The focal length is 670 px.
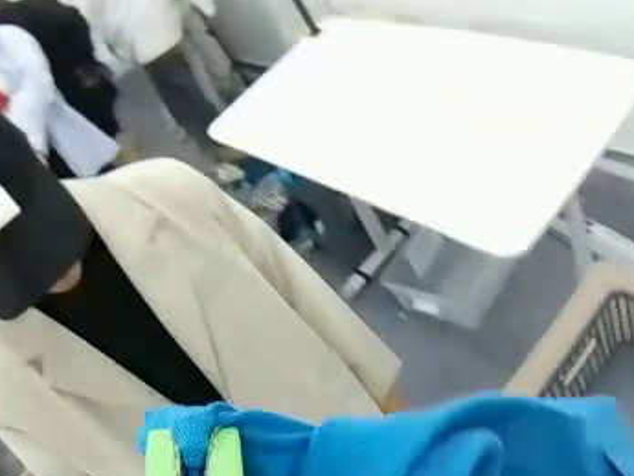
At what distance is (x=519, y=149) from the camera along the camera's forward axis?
4.450 ft

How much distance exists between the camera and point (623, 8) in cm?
182.2

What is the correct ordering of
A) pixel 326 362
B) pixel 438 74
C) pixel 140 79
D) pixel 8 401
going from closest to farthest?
pixel 8 401 → pixel 326 362 → pixel 438 74 → pixel 140 79

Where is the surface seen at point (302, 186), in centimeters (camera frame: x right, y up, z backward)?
(-5.5, 20.0, -258.8)

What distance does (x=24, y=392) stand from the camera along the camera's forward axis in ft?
2.48

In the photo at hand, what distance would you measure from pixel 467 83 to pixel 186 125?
7.759ft

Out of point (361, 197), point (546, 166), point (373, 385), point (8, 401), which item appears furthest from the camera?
point (361, 197)

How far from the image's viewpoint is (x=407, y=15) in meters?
2.68

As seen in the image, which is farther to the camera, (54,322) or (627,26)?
(627,26)

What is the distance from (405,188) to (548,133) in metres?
0.33

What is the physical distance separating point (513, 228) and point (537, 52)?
0.56 metres

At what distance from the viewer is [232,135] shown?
1.93m

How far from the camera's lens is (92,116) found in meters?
2.42

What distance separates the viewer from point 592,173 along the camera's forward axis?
2384 millimetres

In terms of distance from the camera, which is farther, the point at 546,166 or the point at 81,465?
the point at 546,166

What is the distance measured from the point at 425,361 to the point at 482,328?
0.729 ft

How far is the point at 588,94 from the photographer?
1359 millimetres

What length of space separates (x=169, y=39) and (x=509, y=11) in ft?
5.14

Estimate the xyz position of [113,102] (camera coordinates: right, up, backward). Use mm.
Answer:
(-780, 538, -2481)

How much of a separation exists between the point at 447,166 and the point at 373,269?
3.628 feet

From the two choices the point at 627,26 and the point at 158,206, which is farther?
the point at 627,26

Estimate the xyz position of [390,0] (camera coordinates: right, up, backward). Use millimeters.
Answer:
(322, 986, -2671)

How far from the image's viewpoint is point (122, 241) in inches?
30.78
